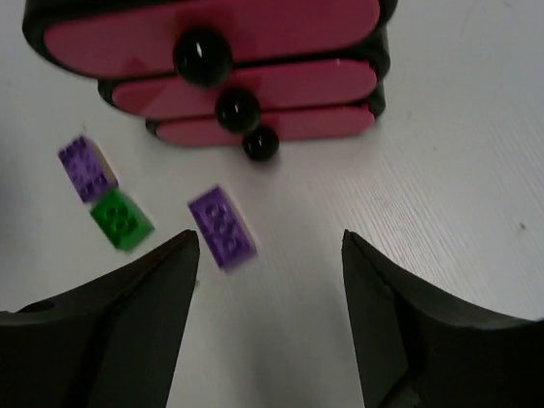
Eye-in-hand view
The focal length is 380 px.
Roughly how far is the spot at pixel x=255, y=364 from the spot at pixel x=324, y=293 in the actual scene?
7.9 cm
Who is nearer to the camera, the spot at pixel x=62, y=167 or the spot at pixel x=448, y=183?
the spot at pixel x=448, y=183
i need the depth for the spot at pixel x=255, y=364
30.7 cm
Could you estimate how far the spot at pixel x=319, y=146 is from the camera?
33.1 cm
